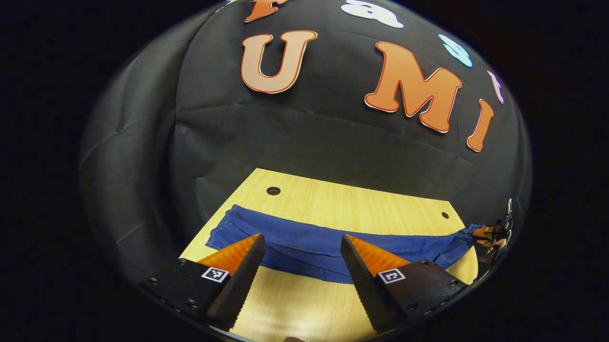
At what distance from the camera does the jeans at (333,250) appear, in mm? The camera is 374 millimetres from the jeans at (333,250).
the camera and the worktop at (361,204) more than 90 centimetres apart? no
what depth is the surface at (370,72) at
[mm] Somewhere near 333 millimetres.
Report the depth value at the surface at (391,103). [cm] Roughly 38.5 centimetres.
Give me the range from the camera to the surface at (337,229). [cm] Looks like 45.7 centimetres.
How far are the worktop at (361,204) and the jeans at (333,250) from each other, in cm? ~28.5 centimetres
